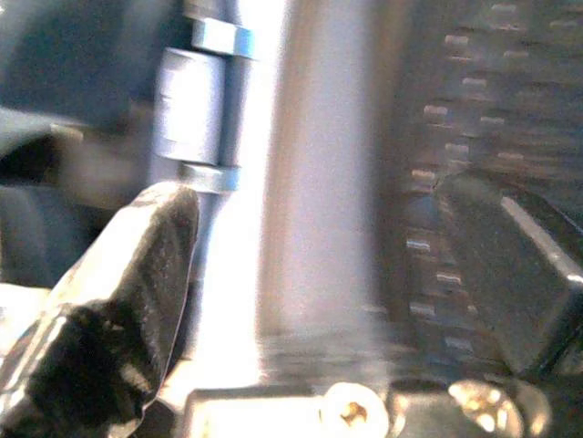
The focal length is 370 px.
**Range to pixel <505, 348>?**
3.0 in

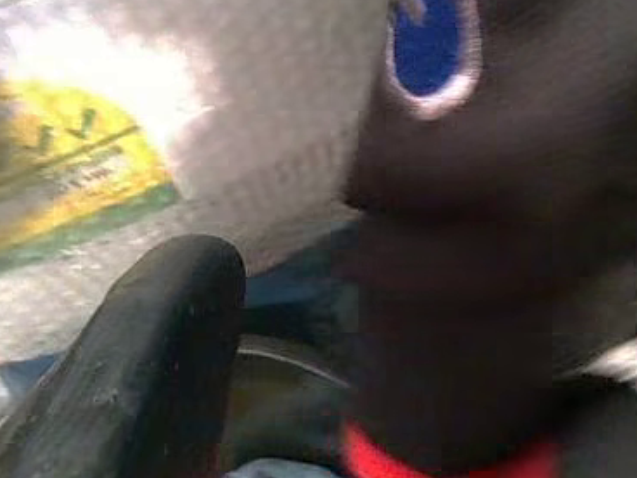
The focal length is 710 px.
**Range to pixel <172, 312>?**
3.0 in

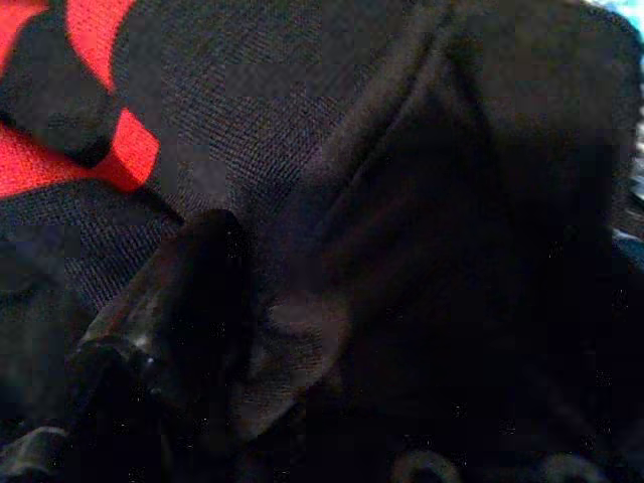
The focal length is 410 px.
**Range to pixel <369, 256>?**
3.4 in

